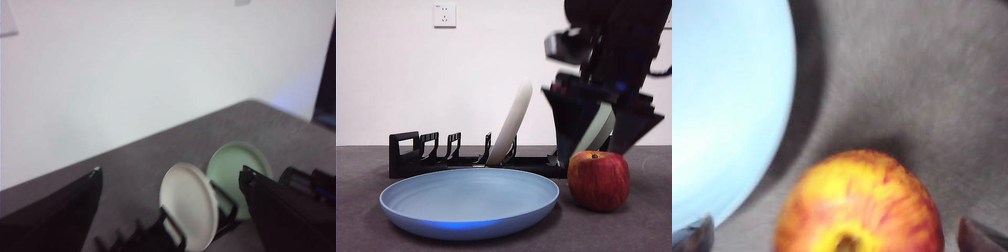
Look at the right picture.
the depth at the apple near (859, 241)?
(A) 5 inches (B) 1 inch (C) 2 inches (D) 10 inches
(A) 5 inches
